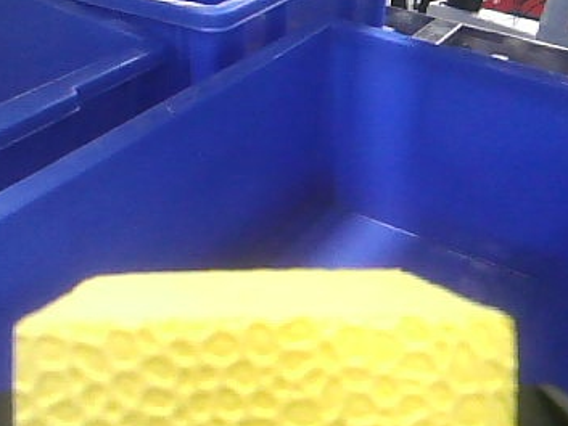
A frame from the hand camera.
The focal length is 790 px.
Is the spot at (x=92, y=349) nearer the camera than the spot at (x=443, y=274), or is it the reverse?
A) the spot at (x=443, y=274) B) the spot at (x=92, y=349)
B) the spot at (x=92, y=349)
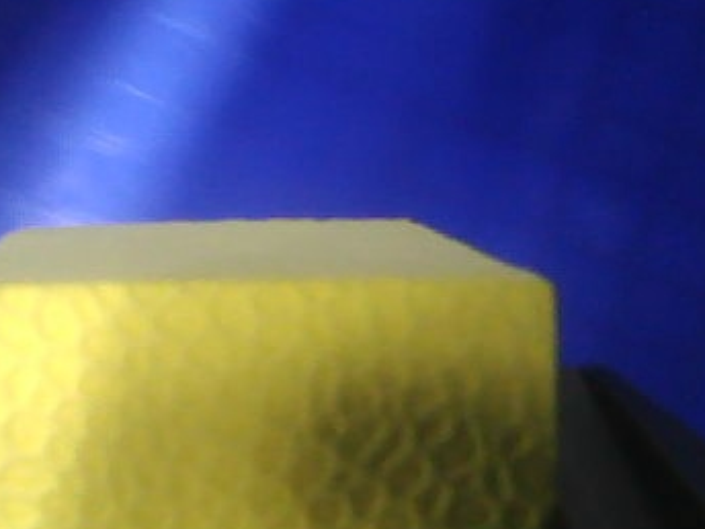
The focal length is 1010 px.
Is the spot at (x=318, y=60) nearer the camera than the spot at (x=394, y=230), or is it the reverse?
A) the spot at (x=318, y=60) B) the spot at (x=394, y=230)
B) the spot at (x=394, y=230)
